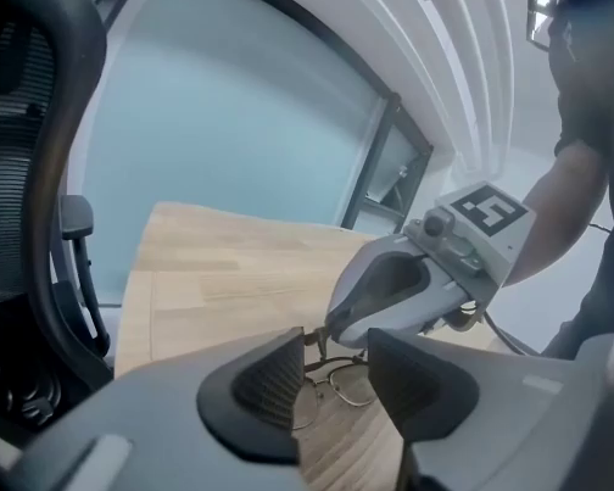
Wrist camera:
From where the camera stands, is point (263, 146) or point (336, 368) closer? point (336, 368)
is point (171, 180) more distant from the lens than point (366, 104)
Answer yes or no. no
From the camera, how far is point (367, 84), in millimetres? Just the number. 1069
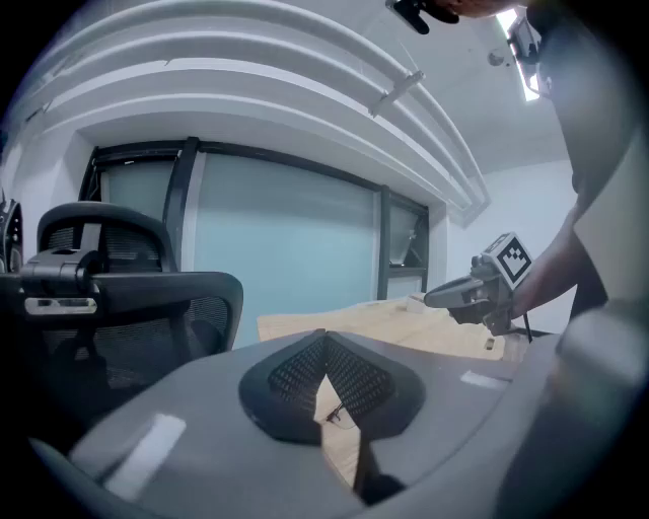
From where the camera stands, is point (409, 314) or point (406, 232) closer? point (409, 314)
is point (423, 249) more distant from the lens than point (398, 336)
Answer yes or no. yes
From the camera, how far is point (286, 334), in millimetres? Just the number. 555
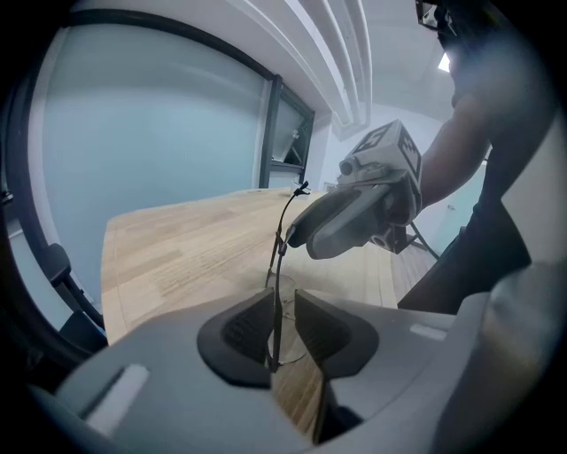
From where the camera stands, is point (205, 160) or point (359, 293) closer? point (359, 293)
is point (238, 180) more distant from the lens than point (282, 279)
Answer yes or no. yes
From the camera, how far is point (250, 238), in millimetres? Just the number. 315
